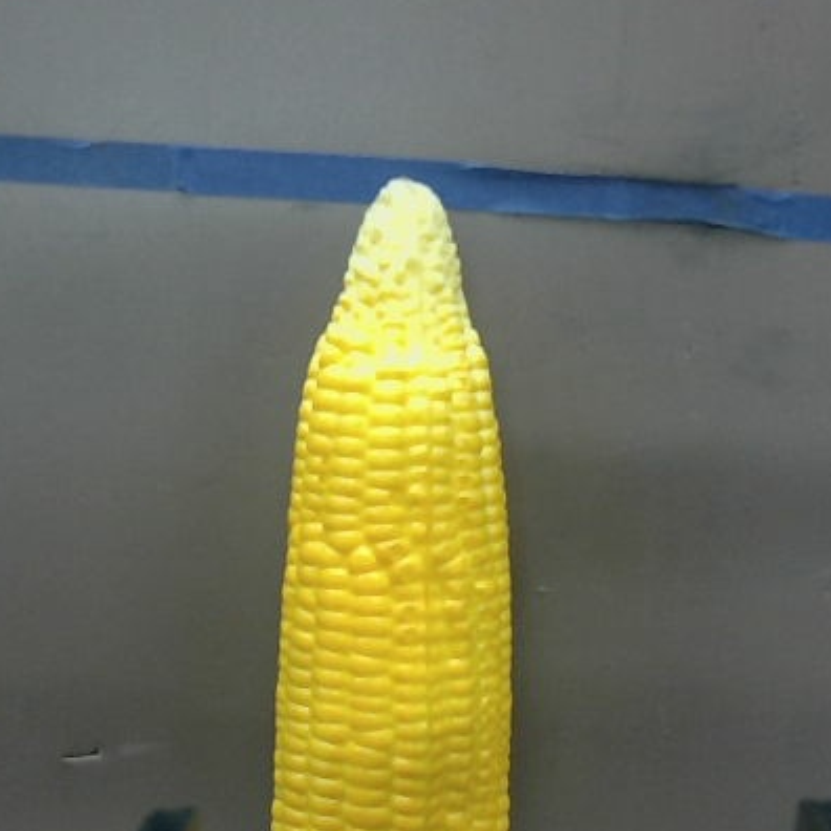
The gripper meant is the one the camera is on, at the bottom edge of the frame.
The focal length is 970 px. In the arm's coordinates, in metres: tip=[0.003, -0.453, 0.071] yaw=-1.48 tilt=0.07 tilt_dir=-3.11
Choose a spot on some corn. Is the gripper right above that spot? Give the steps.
Corn: at (393, 712)
Spot straight below the gripper: (478, 745)
Gap right in the image ≈ -0.016 m
Gap up in the image ≈ 0.009 m
Image right, in the arm's axes = (cos(yaw), sin(yaw)) = (cos(-1.48), sin(-1.48)) = (0.091, -0.996)
Image up, in the arm's axes = (-sin(yaw), cos(yaw)) = (0.996, 0.091)
Move = gap right × image right + gap up × image up = -0.016 × (0.091, -0.996) + 0.009 × (0.996, 0.091) = (0.008, 0.017) m
Goal = tip + move = (0.003, -0.453) + (0.008, 0.017) = (0.011, -0.436) m
Length of the move = √(0.008² + 0.017²) = 0.019 m
Lined up (within 0.02 m)? 0.019 < 0.02, so yes
